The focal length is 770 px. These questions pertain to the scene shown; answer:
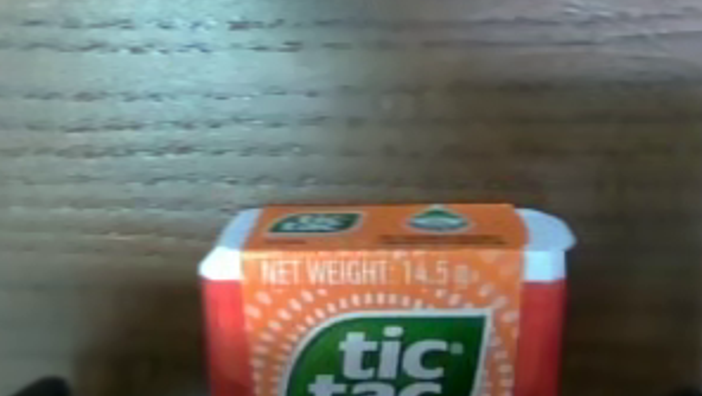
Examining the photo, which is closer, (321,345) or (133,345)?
(321,345)

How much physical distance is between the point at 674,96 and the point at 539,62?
0.053ft

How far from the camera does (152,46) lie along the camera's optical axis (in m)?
0.089

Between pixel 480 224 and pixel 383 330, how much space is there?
1.7cm

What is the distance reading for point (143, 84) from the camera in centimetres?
9.1

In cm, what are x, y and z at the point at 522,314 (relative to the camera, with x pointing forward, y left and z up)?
(7.7, -1.7, -1.1)

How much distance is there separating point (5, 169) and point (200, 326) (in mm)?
31

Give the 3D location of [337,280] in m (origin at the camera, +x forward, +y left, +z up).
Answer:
(0.077, 0.001, -0.008)

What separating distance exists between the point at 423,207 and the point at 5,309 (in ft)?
0.180

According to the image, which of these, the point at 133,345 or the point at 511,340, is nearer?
the point at 511,340

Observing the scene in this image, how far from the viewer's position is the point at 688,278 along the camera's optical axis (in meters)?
0.094

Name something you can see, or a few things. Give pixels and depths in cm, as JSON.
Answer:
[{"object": "orange mint box", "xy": [387, 385], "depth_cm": 8.0}]

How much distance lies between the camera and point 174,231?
95mm

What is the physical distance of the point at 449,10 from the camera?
0.283 ft

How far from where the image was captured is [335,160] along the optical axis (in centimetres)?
9.1

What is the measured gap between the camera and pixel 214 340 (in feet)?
0.264

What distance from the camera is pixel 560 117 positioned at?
89 millimetres
